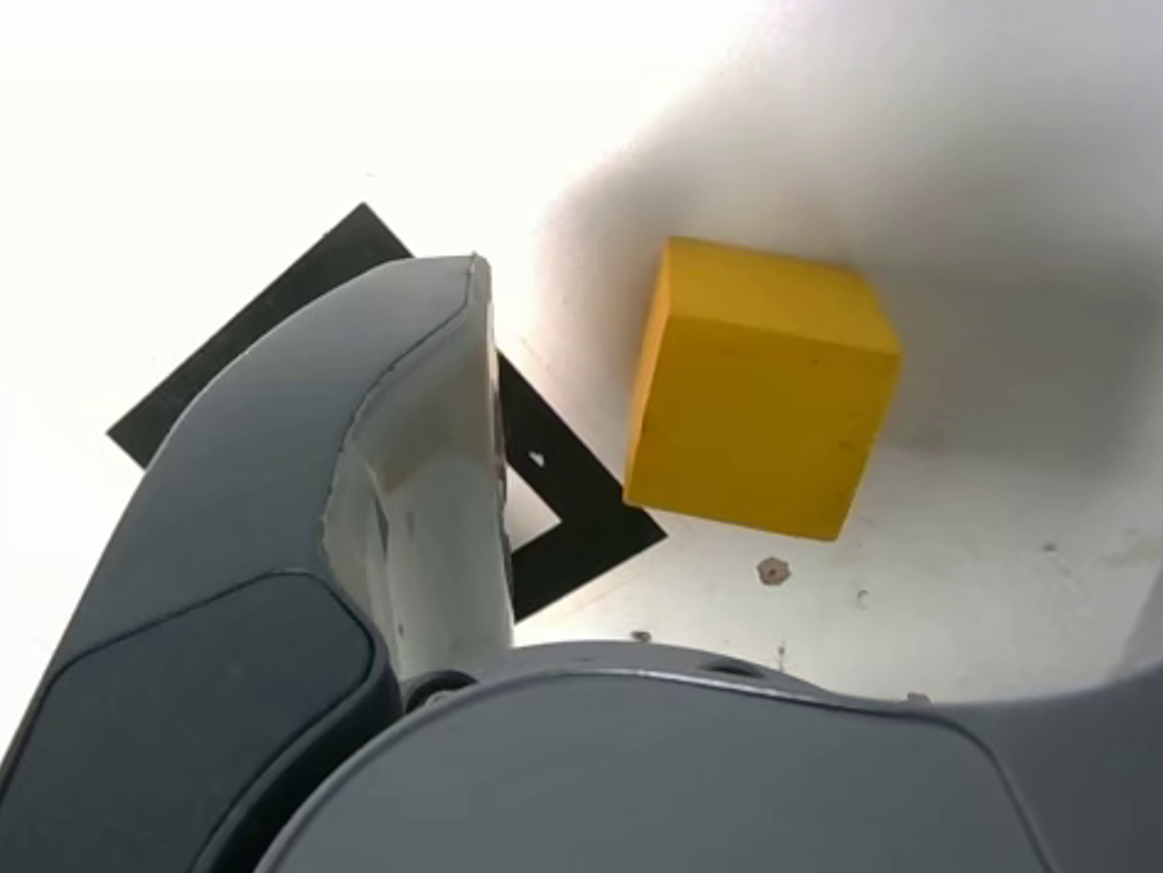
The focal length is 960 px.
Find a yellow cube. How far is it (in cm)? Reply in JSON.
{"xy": [758, 387], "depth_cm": 16.6}
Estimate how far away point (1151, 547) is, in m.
0.21
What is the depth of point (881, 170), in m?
0.19
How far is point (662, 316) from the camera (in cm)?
17.4
